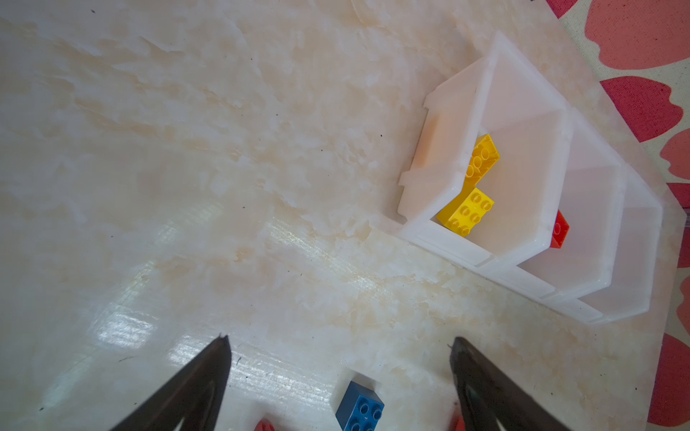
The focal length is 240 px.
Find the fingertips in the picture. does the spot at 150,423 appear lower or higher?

lower

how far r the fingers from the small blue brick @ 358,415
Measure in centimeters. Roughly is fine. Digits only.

18

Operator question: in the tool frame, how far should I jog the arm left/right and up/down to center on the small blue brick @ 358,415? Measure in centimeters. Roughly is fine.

right: 2 / down: 17

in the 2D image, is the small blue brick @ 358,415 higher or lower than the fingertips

lower

